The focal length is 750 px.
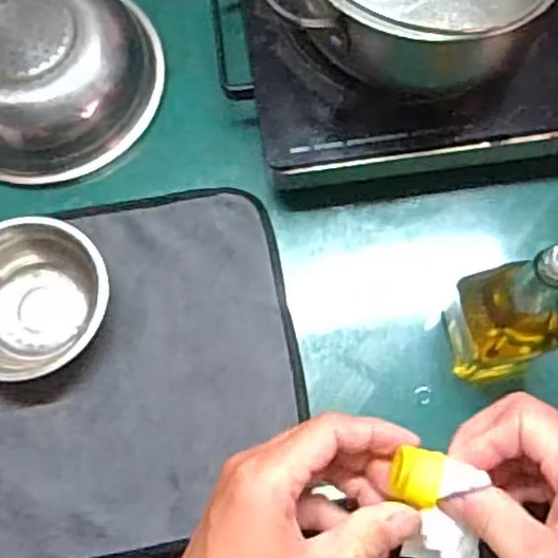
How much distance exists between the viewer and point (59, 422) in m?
0.627

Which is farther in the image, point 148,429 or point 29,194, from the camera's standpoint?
point 29,194

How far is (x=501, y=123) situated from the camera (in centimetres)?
62.3

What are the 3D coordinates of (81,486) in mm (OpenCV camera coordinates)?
(-152, 160, 612)

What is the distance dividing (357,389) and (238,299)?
4.95 inches

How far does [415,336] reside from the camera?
0.644 meters

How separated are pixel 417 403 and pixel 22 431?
32.0cm

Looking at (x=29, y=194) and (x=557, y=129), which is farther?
(x=29, y=194)

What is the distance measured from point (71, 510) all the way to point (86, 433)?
0.058 metres

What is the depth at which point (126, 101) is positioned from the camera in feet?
2.280

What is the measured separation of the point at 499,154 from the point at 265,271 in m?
0.226

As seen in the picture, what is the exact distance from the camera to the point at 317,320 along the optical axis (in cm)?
64.8

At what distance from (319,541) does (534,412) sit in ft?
0.378

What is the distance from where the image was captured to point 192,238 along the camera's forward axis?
0.662 metres

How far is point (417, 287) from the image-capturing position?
659 millimetres

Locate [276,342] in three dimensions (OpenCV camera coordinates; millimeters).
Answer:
(-1, 52, 639)

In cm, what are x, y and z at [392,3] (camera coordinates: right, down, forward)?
(7.9, -19.1, 50.0)

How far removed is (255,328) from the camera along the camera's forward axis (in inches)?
25.26

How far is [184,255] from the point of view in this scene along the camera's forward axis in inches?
25.87

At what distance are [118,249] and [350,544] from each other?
1.267ft
